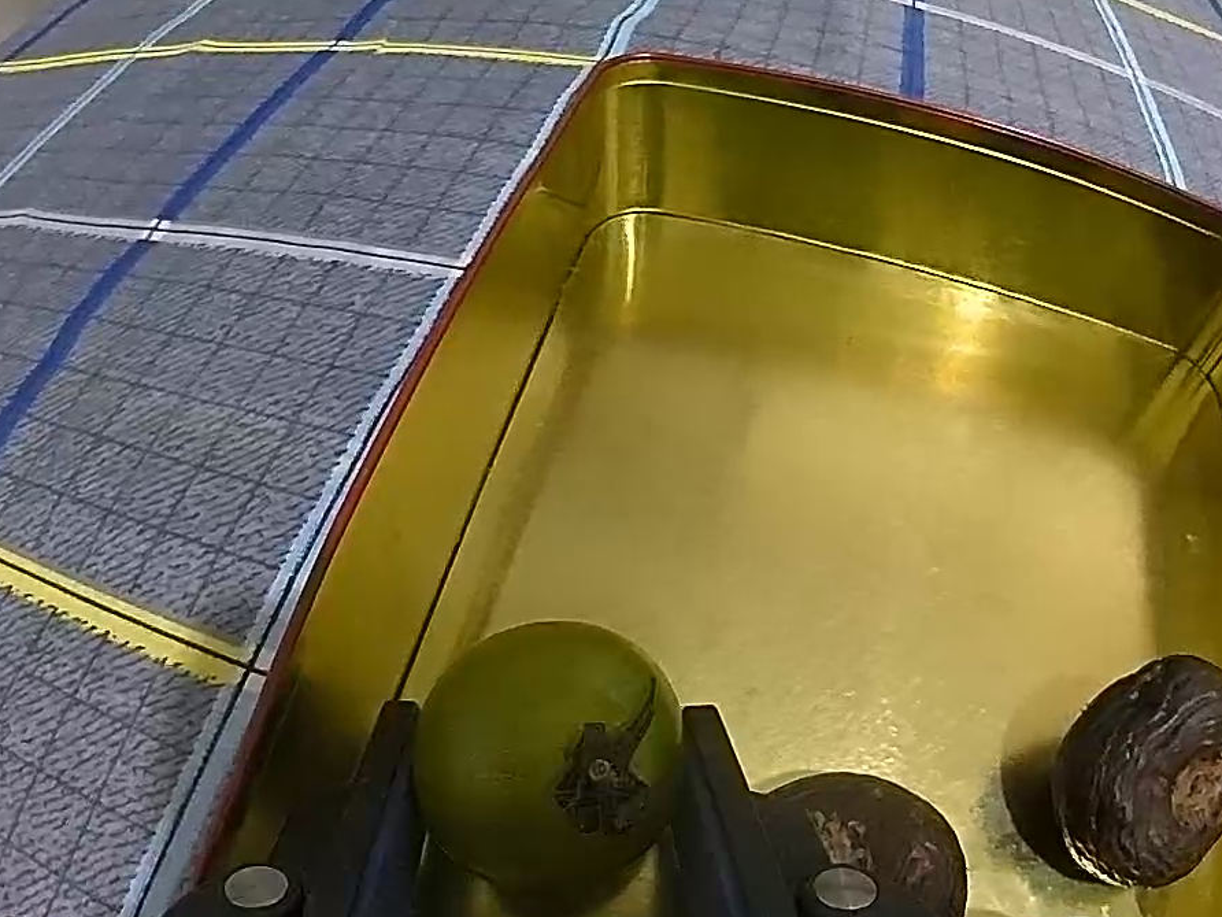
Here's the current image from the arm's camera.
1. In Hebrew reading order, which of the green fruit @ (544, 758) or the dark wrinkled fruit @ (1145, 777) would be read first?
the dark wrinkled fruit
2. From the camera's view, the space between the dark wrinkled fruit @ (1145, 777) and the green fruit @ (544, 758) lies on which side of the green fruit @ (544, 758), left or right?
right
